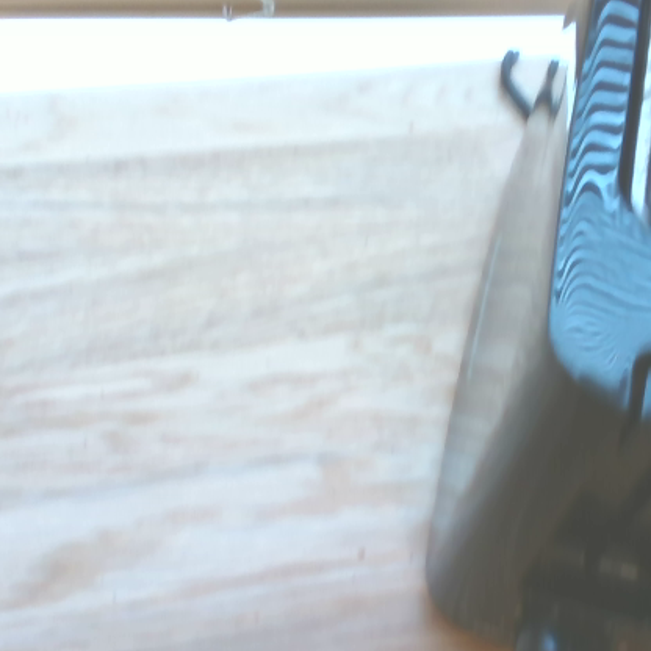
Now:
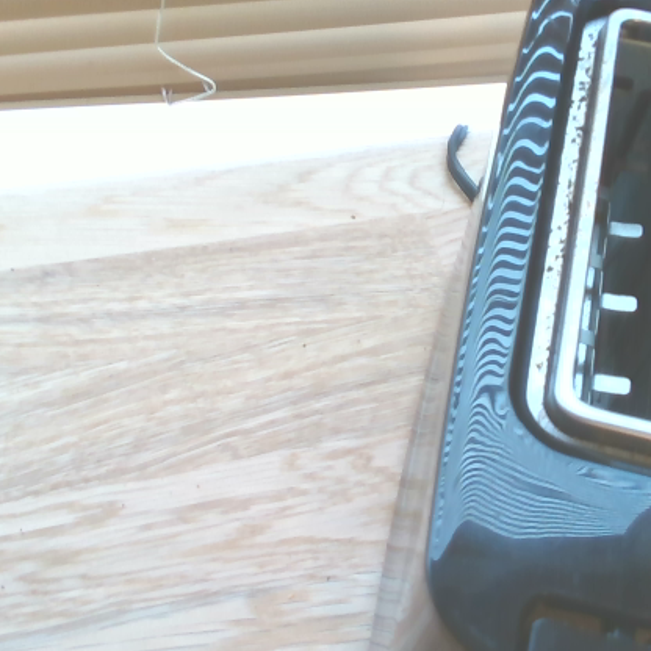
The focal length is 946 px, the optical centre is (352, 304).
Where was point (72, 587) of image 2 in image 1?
[151, 445]
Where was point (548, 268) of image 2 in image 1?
[645, 95]
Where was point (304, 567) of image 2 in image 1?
[370, 436]
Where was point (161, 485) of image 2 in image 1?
[233, 359]
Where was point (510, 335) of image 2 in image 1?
[613, 147]
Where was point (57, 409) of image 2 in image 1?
[132, 287]
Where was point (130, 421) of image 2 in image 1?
[202, 301]
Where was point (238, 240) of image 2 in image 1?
[301, 144]
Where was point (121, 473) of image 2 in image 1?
[194, 346]
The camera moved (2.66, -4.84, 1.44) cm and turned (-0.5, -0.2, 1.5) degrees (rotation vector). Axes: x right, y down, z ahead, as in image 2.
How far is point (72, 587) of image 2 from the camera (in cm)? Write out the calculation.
In image 1: (151, 445)
Lens distortion: small
With the camera's turn undone = (151, 445) rotated by (0.5, 0.2, -1.5) degrees = (158, 442)
Shift in y = 442 − 587 = -145 px
Pixels from centre = 442 − 304 = 138 px
Depth = (focal length × move down − pixels from centre × move ahead) ÷ shift = (946 × (-4.84) − 138 × 1.44) ÷ (-145) = (-4578.64 − 198.72) ÷ (-145) = -4777.36 ÷ (-145) = 32.9 cm
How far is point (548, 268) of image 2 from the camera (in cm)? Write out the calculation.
In image 1: (645, 95)
Lens distortion: small
With the camera's turn undone = (645, 95) rotated by (0.5, 0.2, -1.5) degrees = (644, 78)
Shift in y = 78 − 268 = -190 px
Pixels from centre = 78 − 304 = -226 px
Depth = (focal length × move down − pixels from centre × move ahead) ÷ shift = (946 × (-4.84) − (-226) × 1.44) ÷ (-190) = (-4578.64 − (-325.44)) ÷ (-190) = -4253.2 ÷ (-190) = 22.4 cm
